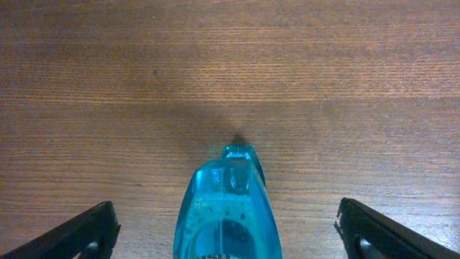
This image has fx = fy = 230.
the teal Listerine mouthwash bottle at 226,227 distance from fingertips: 25 mm.
